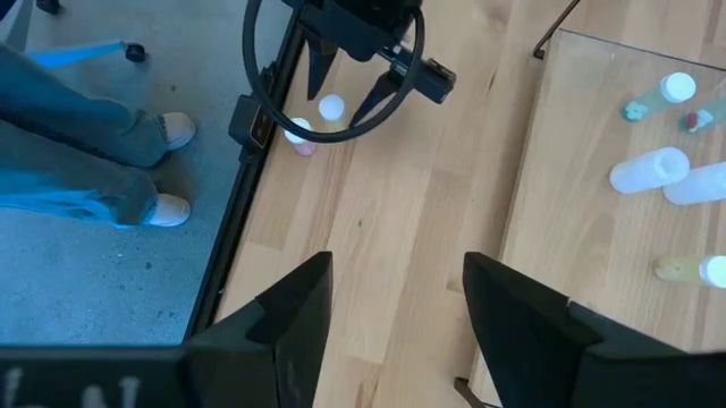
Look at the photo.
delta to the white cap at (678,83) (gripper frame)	Right 0.279 meters, up 0.040 meters and forward 0.256 meters.
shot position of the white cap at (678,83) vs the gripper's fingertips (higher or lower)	Higher.
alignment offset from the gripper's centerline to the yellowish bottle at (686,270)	Right 0.284 meters and down 0.119 meters.
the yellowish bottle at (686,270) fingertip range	0.364 meters.
